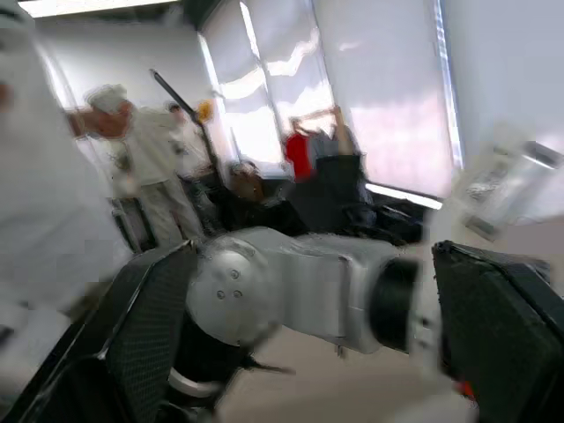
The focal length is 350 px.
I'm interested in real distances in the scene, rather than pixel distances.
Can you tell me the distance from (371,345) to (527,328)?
0.416 feet

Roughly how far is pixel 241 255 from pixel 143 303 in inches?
5.33

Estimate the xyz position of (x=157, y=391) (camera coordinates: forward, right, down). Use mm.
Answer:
(71, -25, 38)

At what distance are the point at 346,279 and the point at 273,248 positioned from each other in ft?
0.156

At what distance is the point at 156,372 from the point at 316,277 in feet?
0.407

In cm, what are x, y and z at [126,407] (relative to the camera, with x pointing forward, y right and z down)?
(6.2, -2.7, 3.6)

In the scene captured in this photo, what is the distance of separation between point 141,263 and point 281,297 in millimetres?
132

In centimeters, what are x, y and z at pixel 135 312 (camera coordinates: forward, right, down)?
(6.5, -2.7, 1.9)

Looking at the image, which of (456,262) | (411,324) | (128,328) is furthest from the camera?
(411,324)

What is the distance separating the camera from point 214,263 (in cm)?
20.4

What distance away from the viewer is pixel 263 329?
206mm

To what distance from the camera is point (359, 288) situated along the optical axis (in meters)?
0.176

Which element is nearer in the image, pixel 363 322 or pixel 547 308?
pixel 547 308

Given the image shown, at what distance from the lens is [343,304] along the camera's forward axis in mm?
179

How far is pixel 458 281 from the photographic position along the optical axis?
86 mm

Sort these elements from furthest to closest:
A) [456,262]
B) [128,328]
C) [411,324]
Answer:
1. [411,324]
2. [456,262]
3. [128,328]

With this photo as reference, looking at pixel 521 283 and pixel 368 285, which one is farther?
pixel 368 285

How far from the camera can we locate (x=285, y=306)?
0.652 feet

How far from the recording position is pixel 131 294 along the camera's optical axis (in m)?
0.067

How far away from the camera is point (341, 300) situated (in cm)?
18.0

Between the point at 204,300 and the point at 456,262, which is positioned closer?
the point at 456,262

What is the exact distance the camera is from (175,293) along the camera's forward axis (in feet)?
0.274

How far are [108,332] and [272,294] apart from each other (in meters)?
0.144
